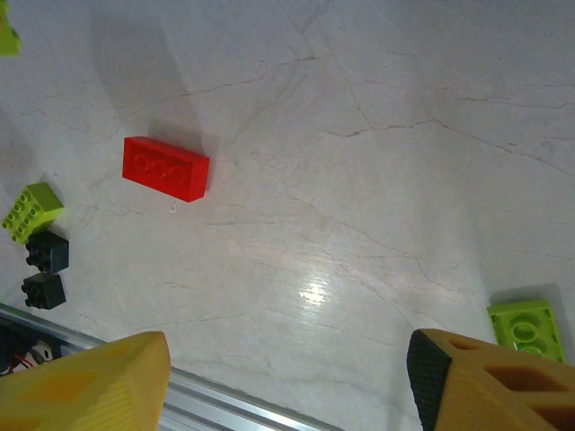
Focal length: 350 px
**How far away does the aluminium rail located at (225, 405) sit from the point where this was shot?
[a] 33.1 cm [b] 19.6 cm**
[a] 33.1 cm

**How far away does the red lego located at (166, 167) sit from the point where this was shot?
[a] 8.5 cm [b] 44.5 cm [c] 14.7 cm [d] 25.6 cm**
[d] 25.6 cm

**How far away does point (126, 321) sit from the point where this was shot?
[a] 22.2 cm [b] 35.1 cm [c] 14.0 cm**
[b] 35.1 cm

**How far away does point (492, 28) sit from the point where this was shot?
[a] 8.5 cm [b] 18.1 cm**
[b] 18.1 cm

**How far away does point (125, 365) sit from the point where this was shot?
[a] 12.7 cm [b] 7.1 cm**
[b] 7.1 cm

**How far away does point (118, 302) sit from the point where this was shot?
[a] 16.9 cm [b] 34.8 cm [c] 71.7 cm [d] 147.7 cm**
[b] 34.8 cm

